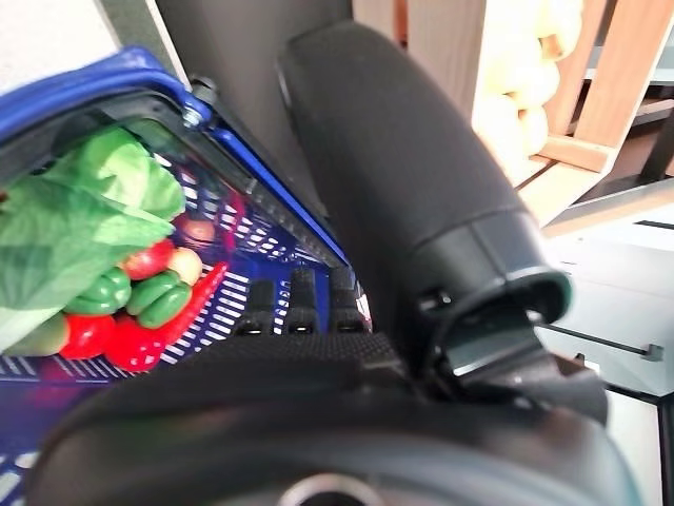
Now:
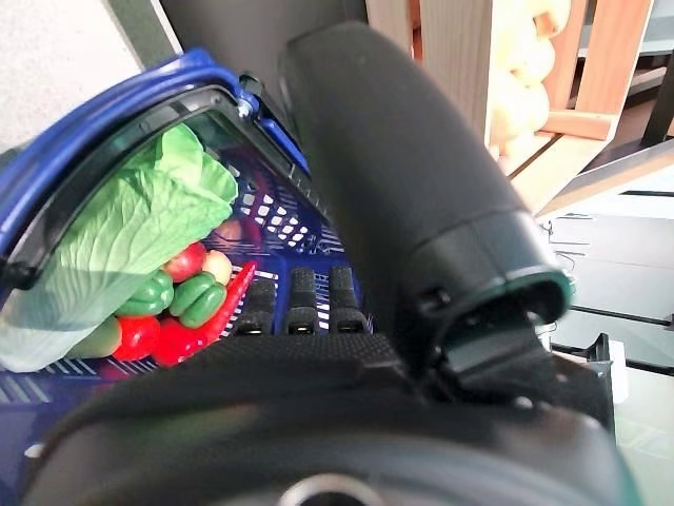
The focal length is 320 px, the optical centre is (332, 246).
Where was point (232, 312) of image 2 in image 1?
[197, 313]
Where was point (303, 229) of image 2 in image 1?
[272, 240]
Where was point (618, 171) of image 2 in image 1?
[612, 206]
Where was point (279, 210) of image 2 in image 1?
[244, 220]
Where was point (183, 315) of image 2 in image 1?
[141, 315]
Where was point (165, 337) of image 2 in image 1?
[120, 337]
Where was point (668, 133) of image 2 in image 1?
[666, 172]
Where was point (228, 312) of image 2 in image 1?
[192, 313]
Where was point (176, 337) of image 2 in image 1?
[132, 337]
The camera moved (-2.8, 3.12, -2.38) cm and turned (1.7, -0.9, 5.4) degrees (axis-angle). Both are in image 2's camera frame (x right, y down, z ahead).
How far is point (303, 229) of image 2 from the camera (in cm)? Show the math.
Match in image 1: (272, 240)
Lens distortion: small
Without the rotation = (272, 240) rotated by (-1.7, 0.9, -5.4) degrees = (277, 255)
Parallax in x = 277 - 303 = -26 px
Pixels from centre = 277 - 332 = -55 px
Depth = (focal length · move right - pixels from centre · move ahead) / parallax = (320 · (-2.8) - (-55) · (-2.38)) / (-26) = (-896 - 130.9) / (-26) = -1026.9 / (-26) = 39.5 cm
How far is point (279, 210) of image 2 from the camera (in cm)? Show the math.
Match in image 1: (244, 220)
Lens distortion: small
Without the rotation = (244, 220) rotated by (-1.7, 0.9, -5.4) degrees = (248, 238)
Parallax in x = 248 - 279 = -31 px
Pixels from centre = 248 - 332 = -84 px
Depth = (focal length · move right - pixels from centre · move ahead) / parallax = (320 · (-2.8) - (-84) · (-2.38)) / (-31) = (-896 - 199.92) / (-31) = -1095.92 / (-31) = 35.4 cm
